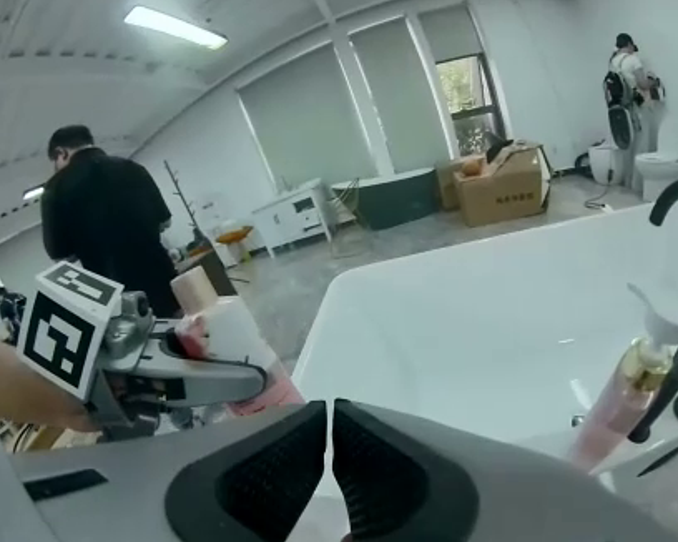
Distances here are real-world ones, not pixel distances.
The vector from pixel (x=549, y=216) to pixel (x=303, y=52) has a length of 3.64 meters.
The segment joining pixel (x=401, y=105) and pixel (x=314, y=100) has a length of 1.21 meters.
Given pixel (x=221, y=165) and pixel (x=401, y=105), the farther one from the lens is pixel (x=221, y=165).
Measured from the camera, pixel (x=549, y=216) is 1.97 meters away.
